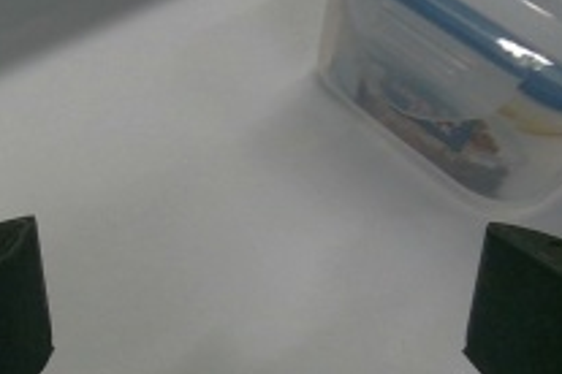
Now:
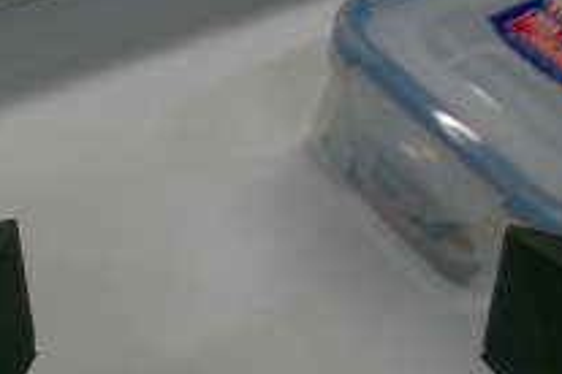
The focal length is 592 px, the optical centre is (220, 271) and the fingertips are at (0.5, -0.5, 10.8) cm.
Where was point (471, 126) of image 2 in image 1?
[480, 12]
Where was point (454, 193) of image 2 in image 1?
[468, 88]
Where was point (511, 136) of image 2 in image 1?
[526, 17]
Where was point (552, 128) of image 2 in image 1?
out of view
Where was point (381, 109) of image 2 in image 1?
[381, 11]
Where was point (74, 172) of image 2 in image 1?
[80, 132]
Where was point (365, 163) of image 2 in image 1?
[374, 79]
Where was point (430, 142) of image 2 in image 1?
[436, 37]
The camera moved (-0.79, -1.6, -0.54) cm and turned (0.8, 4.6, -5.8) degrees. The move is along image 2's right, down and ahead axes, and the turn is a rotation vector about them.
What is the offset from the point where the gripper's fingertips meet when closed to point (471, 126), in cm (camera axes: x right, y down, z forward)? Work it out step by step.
In image 1: (480, 12)
Lens distortion: small
Without the rotation = (480, 12) rotated by (-0.8, -4.6, 5.8) degrees = (447, 54)
Parallax in y = 54 - 126 = -72 px
Pixels from centre = 54 - 271 = -217 px
Depth = (focal length × move down - pixels from centre × move ahead) / parallax = (592 × (-1.6) - (-217) × (-0.54)) / (-72) = (-947.2 - 117.18) / (-72) = -1064.38 / (-72) = 14.8 cm
Right of the camera = (x - centre x) × depth / focal length = (471 - 220) × 14.8 / 592 = 6.3 cm
Down from the camera = (y - centre y) × depth / focal length = (126 - 271) × 14.8 / 592 = -3.6 cm
From the fingertips = (right, down, depth) - fingertips = (6.3, -3.6, 14.8) - (0.5, -0.5, 10.8) = (5.8, -3.1, 4.0) cm
Between the fingers? no
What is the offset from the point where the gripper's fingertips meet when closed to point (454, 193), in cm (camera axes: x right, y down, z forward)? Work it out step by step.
In image 1: (468, 88)
Lens distortion: small
Without the rotation = (468, 88) rotated by (-0.8, -4.6, 5.8) degrees = (429, 125)
Parallax in y = 125 - 193 = -68 px
Pixels from centre = 125 - 271 = -146 px
Depth = (focal length × move down - pixels from centre × move ahead) / parallax = (592 × (-1.6) - (-146) × (-0.54)) / (-68) = (-947.2 - 78.84) / (-68) = -1026.04 / (-68) = 15.1 cm
Right of the camera = (x - centre x) × depth / focal length = (454 - 220) × 15.1 / 592 = 6.0 cm
Down from the camera = (y - centre y) × depth / focal length = (193 - 271) × 15.1 / 592 = -2.0 cm
From the fingertips = (right, down, depth) - fingertips = (6.0, -2.0, 15.1) - (0.5, -0.5, 10.8) = (5.5, -1.5, 4.3) cm
Between the fingers? no
